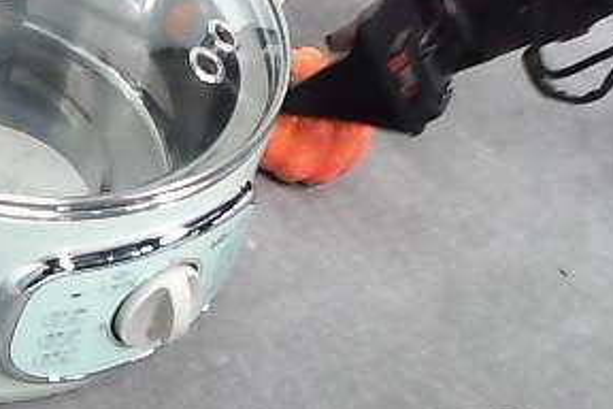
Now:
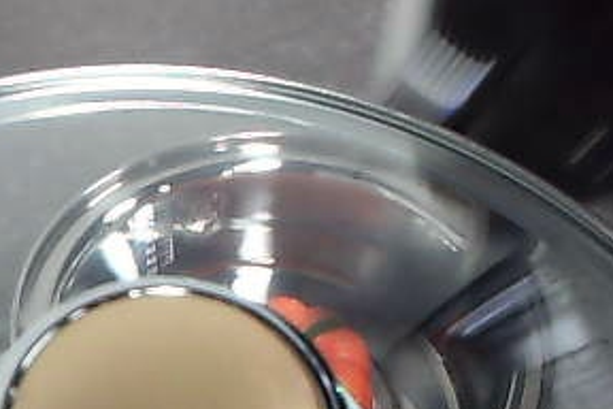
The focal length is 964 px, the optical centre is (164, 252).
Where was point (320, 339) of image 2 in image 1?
out of view
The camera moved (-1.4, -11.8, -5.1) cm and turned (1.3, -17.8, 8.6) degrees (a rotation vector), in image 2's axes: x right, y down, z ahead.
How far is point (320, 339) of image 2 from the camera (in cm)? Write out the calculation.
In image 1: out of view, so can't triangulate
Depth ≈ 21.4 cm
